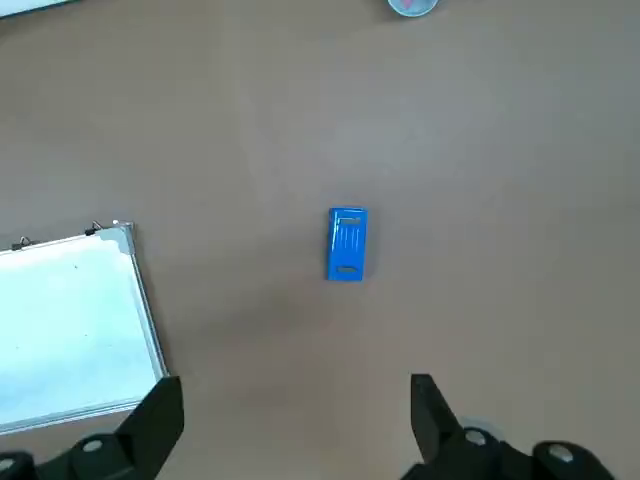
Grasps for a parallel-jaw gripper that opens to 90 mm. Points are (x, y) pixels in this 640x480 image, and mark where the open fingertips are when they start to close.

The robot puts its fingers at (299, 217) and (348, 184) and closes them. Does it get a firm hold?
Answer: No

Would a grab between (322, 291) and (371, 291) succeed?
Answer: No

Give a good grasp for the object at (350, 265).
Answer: [[322, 241], [370, 244]]

